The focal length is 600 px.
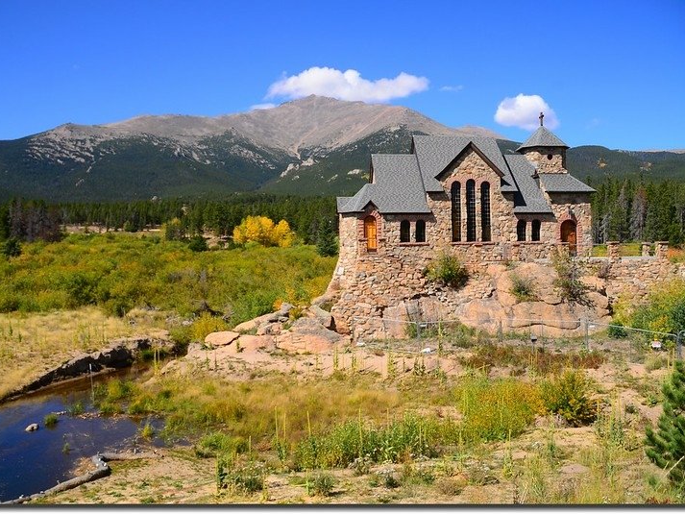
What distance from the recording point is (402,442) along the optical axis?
13621 millimetres

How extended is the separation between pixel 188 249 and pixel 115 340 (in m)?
32.8

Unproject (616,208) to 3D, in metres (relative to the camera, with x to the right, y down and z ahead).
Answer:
(33.58, -6.01, 74.82)

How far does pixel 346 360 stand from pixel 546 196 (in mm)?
13279

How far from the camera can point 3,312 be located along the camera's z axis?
34.2m

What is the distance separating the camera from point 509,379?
60.8 ft

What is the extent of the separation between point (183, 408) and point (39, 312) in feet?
63.4

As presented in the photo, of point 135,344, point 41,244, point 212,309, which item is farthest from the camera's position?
point 41,244

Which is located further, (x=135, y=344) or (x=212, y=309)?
(x=212, y=309)

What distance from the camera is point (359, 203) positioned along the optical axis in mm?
26956

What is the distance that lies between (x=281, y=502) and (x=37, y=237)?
72957 millimetres

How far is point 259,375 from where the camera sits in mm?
21995

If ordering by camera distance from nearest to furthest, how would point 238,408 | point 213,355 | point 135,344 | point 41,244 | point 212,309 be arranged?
point 238,408 < point 213,355 < point 135,344 < point 212,309 < point 41,244

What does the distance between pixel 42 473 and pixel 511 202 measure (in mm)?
21403

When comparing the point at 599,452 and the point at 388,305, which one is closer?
the point at 599,452

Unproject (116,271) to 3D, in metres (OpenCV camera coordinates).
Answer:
(-15.89, 1.01, 42.28)

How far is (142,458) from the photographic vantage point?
15681 millimetres

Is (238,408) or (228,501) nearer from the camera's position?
(228,501)

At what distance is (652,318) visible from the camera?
881 inches

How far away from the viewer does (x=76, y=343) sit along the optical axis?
1117 inches

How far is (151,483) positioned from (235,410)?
18.4ft

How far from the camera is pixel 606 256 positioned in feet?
92.5

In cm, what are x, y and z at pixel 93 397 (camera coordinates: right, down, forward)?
(-918, 517, 2213)
